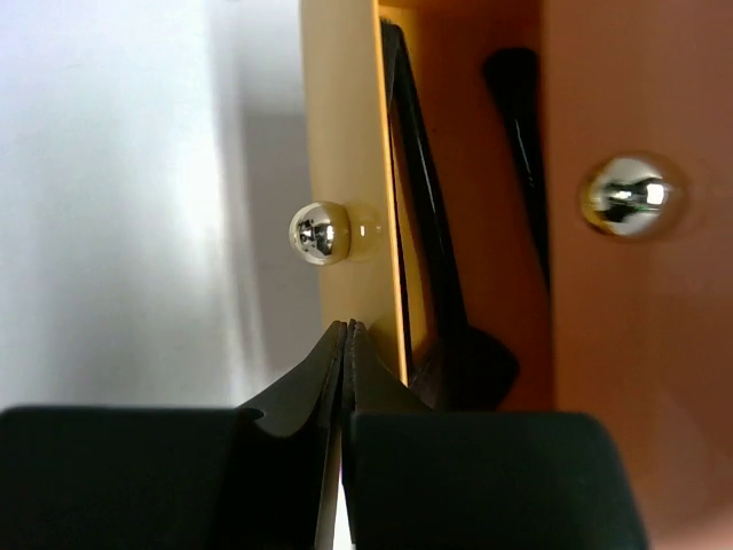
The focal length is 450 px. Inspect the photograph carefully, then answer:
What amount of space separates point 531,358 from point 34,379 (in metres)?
0.263

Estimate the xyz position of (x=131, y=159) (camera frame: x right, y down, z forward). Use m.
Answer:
(-0.136, -0.071, 0.258)

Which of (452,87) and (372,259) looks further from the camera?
(452,87)

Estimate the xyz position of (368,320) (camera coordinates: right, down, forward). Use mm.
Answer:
(0, 12, 144)

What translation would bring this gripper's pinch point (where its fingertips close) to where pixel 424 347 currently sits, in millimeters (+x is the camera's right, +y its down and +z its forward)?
(32, 13, 53)

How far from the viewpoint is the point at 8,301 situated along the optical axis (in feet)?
0.783

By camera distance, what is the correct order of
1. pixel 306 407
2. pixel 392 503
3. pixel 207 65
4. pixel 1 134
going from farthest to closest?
pixel 207 65
pixel 1 134
pixel 306 407
pixel 392 503

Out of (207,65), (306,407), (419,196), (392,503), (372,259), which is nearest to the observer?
(392,503)

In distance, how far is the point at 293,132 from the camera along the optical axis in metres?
0.290

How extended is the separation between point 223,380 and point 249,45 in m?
0.210

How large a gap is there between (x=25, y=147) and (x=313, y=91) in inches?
6.73

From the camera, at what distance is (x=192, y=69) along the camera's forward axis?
0.878ft

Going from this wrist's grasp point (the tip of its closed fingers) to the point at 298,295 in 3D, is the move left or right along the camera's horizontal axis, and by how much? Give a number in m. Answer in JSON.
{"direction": "left", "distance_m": 0.038}

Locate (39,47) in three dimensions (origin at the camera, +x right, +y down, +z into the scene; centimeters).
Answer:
(-17.8, -12.7, 24.1)

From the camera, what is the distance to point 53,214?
24.5 centimetres

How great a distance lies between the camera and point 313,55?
18.4 centimetres

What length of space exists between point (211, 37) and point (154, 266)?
0.143 meters

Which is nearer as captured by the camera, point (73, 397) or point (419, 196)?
point (419, 196)

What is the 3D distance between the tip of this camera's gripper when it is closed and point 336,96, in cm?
8.5

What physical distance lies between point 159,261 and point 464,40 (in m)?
0.205

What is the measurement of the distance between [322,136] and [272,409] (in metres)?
0.128

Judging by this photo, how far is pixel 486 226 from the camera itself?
214mm

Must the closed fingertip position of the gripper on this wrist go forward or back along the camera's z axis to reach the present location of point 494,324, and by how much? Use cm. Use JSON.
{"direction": "forward", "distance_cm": 6.4}

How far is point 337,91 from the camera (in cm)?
16.1

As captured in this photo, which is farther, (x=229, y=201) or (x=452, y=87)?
(x=229, y=201)

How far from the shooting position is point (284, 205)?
0.948 ft

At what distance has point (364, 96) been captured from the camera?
139 mm
